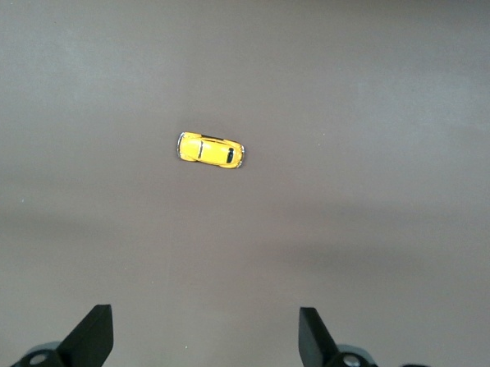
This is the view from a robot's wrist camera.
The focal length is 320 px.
### What's the sideways correction so the jaws line up with the yellow beetle car?
Right: 0.6 cm

### how far forward must the claw go to be level with the yellow beetle car
Around 37.1 cm

### Up or down in the image to point at the yellow beetle car?
Up

